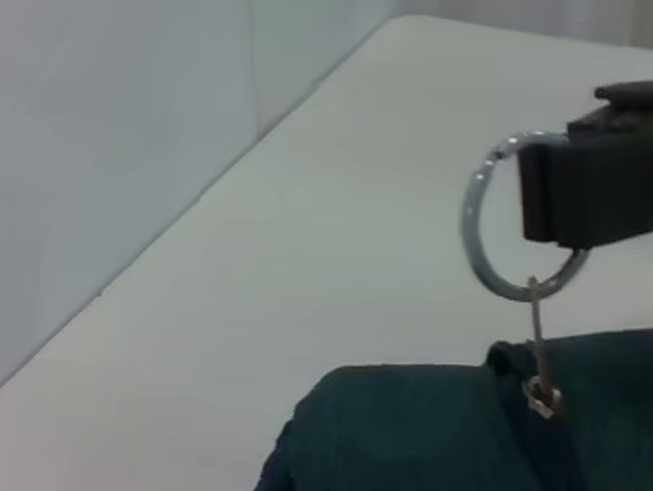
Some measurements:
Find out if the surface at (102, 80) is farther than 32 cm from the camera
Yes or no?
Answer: yes
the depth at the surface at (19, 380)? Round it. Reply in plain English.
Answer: Close to 53 cm.
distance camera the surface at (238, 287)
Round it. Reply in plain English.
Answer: The surface at (238, 287) sits about 59 cm away.
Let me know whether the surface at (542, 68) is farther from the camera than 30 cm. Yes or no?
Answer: yes
